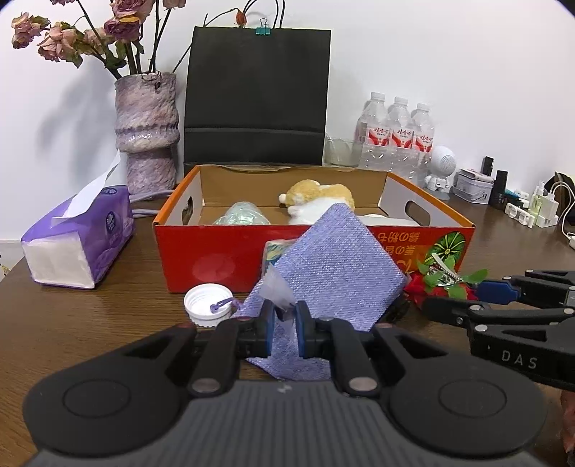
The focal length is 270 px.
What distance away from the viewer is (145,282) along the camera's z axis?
0.250 meters

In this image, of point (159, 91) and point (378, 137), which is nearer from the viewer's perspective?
point (159, 91)

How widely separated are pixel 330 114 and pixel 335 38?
189 millimetres

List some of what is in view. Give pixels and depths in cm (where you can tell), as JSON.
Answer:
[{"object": "red cardboard box", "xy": [215, 258], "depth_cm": 22.1}, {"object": "small clear plastic packet", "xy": [274, 287]}, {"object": "plush toy", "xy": [317, 195], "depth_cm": 35.9}, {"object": "white bottle cap", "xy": [206, 303], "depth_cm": 20.9}, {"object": "purple woven pouch", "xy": [335, 284], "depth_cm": 21.5}, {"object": "purple tissue box", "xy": [78, 237], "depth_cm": 19.7}]

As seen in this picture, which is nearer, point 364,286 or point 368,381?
point 368,381

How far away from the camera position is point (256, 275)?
0.770ft

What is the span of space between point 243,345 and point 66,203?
1.044 ft

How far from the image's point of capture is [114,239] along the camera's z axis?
270mm

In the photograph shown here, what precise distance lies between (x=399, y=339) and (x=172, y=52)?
63.6cm

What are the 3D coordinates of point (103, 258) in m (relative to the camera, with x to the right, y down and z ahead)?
(-0.197, 0.019, 0.243)

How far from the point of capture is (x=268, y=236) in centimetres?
21.4

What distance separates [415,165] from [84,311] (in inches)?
27.12

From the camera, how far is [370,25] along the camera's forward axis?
0.451 meters

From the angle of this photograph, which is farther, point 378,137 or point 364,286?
point 378,137

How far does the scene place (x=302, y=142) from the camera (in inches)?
18.25

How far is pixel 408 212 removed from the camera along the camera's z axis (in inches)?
15.35

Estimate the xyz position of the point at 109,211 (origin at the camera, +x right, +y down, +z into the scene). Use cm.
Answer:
(-20.2, -3.4, 26.1)

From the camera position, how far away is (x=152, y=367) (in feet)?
0.200
